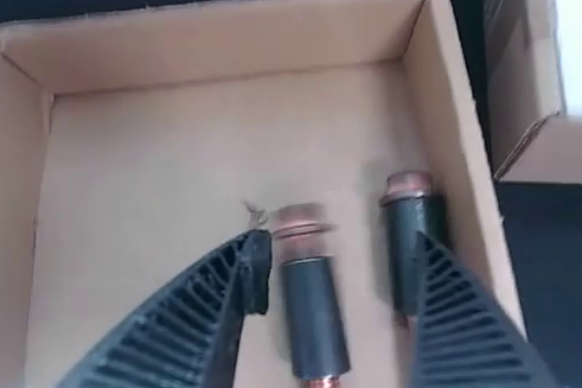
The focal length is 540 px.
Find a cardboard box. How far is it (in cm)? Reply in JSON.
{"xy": [113, 137], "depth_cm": 20.7}
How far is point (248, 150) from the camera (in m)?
0.201
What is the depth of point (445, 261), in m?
0.119
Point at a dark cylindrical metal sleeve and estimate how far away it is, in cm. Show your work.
Position in the image: (313, 315)
Edge pixels: (303, 258), (323, 378)
Size in the image = √((323 - 303)² + (378 - 258)²) = 122 px
Physical size ≈ 3.7 cm
Depth = focal length · physical size / size in the image = 540 · 3.7 / 122 = 16.4 cm
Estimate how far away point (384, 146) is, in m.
0.196
